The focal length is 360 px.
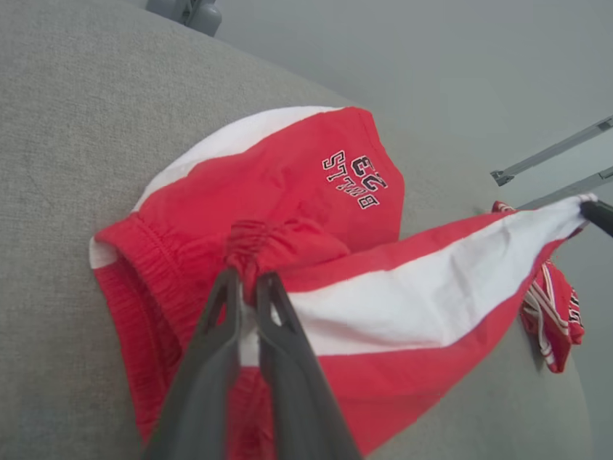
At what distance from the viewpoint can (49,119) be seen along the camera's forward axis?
7.14 inches

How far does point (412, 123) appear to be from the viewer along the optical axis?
2.937ft

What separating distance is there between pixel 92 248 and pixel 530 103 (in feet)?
3.386

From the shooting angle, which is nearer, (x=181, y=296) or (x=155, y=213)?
(x=181, y=296)

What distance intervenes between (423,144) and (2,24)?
49.4cm

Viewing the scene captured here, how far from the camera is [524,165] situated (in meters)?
1.124

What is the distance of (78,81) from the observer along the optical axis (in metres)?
0.204

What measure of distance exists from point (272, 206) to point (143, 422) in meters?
0.142

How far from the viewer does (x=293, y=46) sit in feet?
2.119

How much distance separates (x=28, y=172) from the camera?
0.161m

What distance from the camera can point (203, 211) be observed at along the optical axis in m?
0.187

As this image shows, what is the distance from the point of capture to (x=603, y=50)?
31.87 inches

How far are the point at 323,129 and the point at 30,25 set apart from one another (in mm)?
221

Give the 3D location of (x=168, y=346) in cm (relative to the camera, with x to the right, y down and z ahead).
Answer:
(-6.4, 5.5, 15.7)

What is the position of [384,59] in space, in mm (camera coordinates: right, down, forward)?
(145, -322, 720)

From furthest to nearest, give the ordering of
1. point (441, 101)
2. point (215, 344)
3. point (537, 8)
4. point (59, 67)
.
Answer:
point (441, 101) > point (537, 8) > point (59, 67) > point (215, 344)

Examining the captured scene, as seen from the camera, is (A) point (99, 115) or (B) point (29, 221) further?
(A) point (99, 115)

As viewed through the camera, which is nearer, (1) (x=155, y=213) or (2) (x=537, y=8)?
(1) (x=155, y=213)

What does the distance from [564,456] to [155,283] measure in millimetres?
520

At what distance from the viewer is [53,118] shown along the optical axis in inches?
7.19

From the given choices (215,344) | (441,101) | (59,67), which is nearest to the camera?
(215,344)

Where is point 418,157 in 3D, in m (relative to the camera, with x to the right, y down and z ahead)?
(0.147, -0.096, 0.506)
